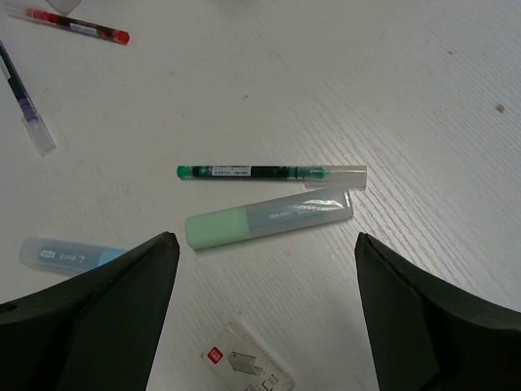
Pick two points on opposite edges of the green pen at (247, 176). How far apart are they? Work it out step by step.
Actual size ~ 14.1 cm
Edge pixels: (179, 176), (366, 176)
Apparent size = 366 - 179 = 187 px
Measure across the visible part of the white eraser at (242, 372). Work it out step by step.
Actual size ~ 3.2 cm
Edge pixels: (228, 386), (266, 351)
Apparent size = sqrt((266 - 228)**2 + (386 - 351)**2) = 52 px
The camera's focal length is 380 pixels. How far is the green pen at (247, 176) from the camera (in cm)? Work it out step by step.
Depth = focal length * actual size / apparent size = 380 * 14.1 / 187 = 28.7 cm
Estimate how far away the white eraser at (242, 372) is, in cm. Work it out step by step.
Depth = focal length * actual size / apparent size = 380 * 3.2 / 52 = 23.4 cm
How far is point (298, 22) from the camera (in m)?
0.31
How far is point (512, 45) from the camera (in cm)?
27.7
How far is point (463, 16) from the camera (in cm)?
28.9
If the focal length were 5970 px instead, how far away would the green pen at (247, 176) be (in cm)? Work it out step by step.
Depth = focal length * actual size / apparent size = 5970 * 14.1 / 187 = 450.1 cm
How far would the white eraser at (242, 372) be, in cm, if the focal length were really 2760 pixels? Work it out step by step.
Depth = focal length * actual size / apparent size = 2760 * 3.2 / 52 = 169.8 cm
